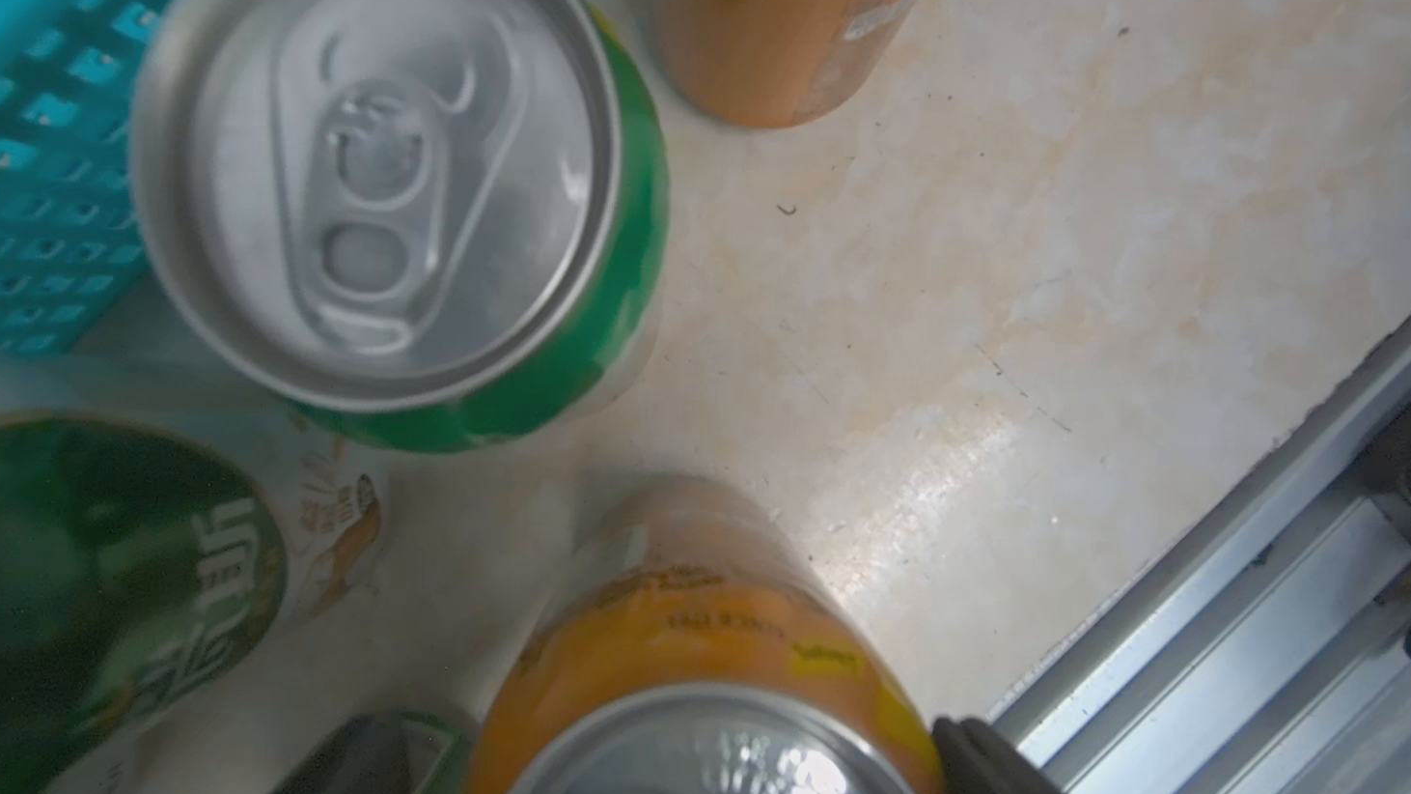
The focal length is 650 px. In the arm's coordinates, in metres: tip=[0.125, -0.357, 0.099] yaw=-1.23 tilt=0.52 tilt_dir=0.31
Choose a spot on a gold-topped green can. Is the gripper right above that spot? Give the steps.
Gold-topped green can: pixel (75, 557)
Going straight down, the gripper lands at: (641, 577)
Error right in the picture ~ -0.073 m
Error up in the picture ~ 0.028 m
Picture right, in the arm's axes = (cos(yaw), sin(yaw)) = (cos(-1.23), sin(-1.23)) = (0.334, -0.942)
Picture up, in the arm's axes = (-sin(yaw), cos(yaw)) = (0.942, 0.334)
Move = error right * picture right + error up * picture up = -0.073 * (0.334, -0.942) + 0.028 * (0.942, 0.334) = (0.002, 0.078) m
Target = tip + move = (0.125, -0.357) + (0.002, 0.078) = (0.127, -0.279) m
Distance to move = sqrt(0.002**2 + 0.078**2) = 0.078 m
Lined up (within 0.02 m)? 0.078 >= 0.02, so no
